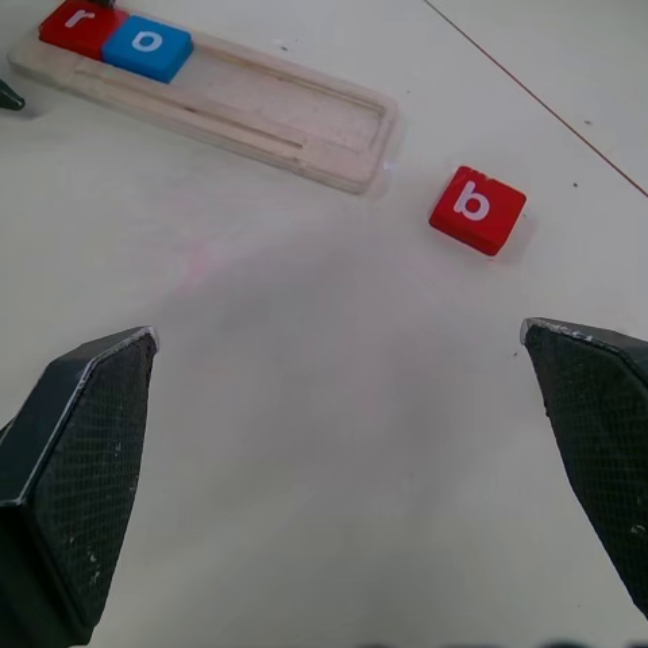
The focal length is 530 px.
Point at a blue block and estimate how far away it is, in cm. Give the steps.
Location: (149, 47)
Endpoints: (111, 35), (185, 60)
Size in the image = sqrt((185 - 111)^2 + (60 - 35)^2) = 78 px
Physical size ≈ 3.5 cm
Depth = focal length * physical size / size in the image = 530 * 3.5 / 78 = 23.8 cm
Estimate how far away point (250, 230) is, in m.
0.20
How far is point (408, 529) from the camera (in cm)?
15.0
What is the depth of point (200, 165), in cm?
21.8
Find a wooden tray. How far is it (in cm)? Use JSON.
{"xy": [281, 114], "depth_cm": 22.9}
